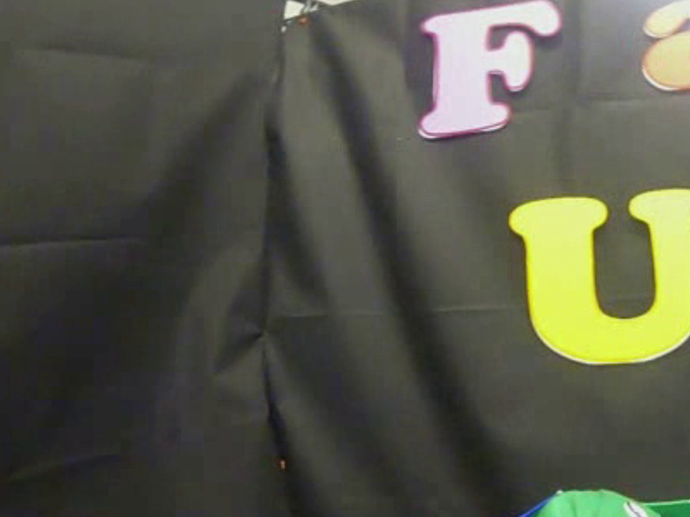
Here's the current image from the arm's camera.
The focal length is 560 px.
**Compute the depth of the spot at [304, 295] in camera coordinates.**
100.1 centimetres.

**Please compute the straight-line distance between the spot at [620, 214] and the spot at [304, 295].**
55.8 centimetres.

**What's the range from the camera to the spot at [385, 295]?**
96.2 centimetres.

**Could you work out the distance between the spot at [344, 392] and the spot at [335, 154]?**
48.2 centimetres.

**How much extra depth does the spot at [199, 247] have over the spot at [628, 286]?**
16.8 centimetres.

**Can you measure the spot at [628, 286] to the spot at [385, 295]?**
40.5 centimetres.

